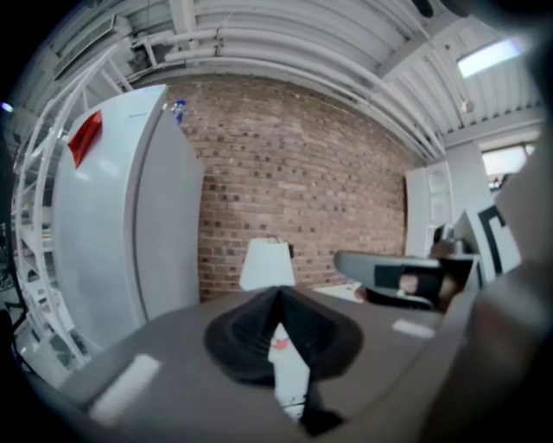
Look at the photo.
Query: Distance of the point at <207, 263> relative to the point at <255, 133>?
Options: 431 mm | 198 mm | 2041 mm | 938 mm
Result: 938 mm
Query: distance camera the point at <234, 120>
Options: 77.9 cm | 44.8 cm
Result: 77.9 cm
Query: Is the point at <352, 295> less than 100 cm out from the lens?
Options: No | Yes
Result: Yes
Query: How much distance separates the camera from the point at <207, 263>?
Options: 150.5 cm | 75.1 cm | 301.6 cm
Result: 75.1 cm
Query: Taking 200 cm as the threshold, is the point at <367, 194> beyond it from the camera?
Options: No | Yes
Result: No
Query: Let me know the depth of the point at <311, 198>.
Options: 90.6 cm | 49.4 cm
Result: 90.6 cm
